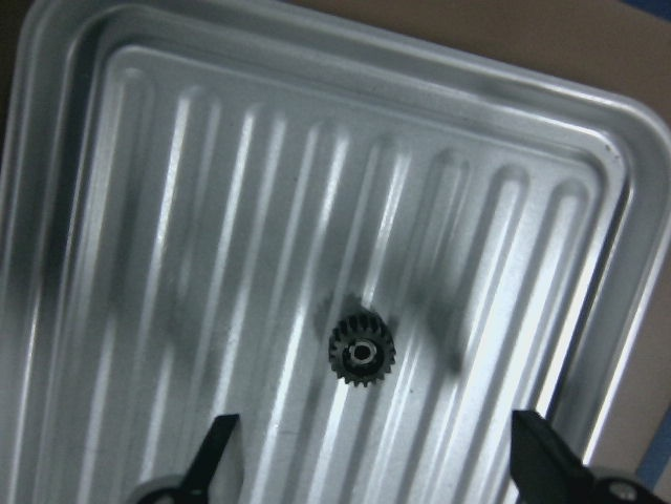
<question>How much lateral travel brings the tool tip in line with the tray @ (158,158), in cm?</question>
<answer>left by 6.8 centimeters</answer>
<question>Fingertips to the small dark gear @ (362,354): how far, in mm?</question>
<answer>around 25 millimeters</answer>
